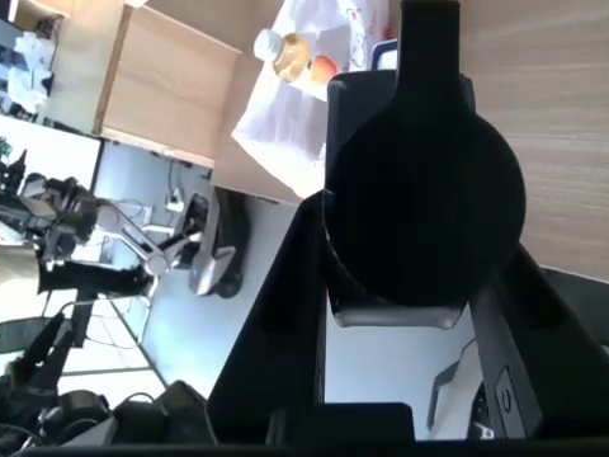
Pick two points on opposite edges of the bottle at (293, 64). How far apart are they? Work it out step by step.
Physical size: about 6.1 cm
Endpoints: (283, 80), (309, 42)
Size in pixels = sqrt((309 - 283)^2 + (80 - 42)^2) = 46 px
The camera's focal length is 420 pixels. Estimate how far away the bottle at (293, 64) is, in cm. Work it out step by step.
Distance = focal length * physical size / size in pixels = 420 * 6.1 / 46 = 55.7 cm
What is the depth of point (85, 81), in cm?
96.6
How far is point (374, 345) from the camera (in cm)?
157.8
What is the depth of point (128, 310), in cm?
336.3
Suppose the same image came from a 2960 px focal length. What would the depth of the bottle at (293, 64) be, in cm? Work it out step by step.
Distance = focal length * physical size / size in pixels = 2960 * 6.1 / 46 = 392.5 cm
